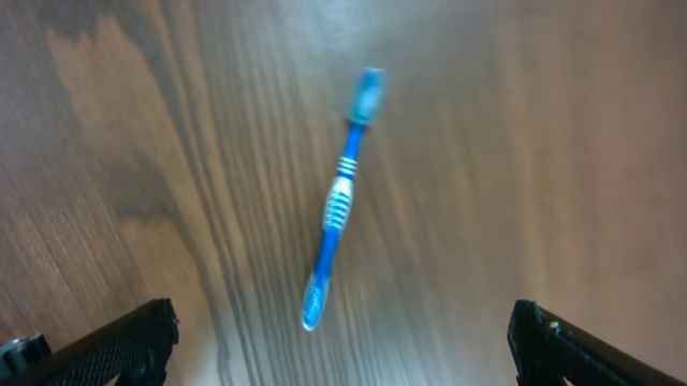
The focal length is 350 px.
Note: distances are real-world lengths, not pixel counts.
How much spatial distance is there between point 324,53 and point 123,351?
0.623 ft

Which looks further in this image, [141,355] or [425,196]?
[425,196]

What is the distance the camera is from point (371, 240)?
243 millimetres

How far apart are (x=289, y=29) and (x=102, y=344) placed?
0.638 ft

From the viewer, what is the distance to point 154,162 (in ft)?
0.739

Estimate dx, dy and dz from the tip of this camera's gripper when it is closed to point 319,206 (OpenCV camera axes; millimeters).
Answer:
(-15, -25, 141)

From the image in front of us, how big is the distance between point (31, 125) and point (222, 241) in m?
0.138

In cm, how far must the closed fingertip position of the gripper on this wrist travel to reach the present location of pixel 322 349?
18.5

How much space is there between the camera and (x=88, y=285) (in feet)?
0.793

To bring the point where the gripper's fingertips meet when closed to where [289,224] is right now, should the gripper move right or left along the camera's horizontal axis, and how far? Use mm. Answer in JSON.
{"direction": "left", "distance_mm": 36}

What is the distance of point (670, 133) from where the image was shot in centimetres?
23.7

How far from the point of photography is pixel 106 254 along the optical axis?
237mm

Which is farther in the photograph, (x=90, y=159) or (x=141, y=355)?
(x=90, y=159)

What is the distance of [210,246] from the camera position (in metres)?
0.239

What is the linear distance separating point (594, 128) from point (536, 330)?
211mm

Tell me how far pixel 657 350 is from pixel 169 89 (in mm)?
410

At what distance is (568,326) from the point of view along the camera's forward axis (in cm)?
7.5

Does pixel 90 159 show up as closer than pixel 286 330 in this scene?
Yes

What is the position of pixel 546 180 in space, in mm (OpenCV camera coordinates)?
(141, -9, 240)

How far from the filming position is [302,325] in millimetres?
255

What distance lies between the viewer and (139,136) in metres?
0.221

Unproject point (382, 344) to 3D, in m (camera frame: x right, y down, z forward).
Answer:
(0.030, 0.114, 0.262)

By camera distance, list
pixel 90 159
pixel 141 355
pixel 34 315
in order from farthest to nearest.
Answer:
pixel 34 315, pixel 90 159, pixel 141 355

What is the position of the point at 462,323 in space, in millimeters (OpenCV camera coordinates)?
(89, 97, 261)

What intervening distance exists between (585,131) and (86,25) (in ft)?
1.065

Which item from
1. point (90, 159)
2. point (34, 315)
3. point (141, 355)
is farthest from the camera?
point (34, 315)

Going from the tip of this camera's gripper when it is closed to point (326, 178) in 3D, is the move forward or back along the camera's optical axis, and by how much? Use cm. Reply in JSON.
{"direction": "forward", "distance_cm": 13.7}
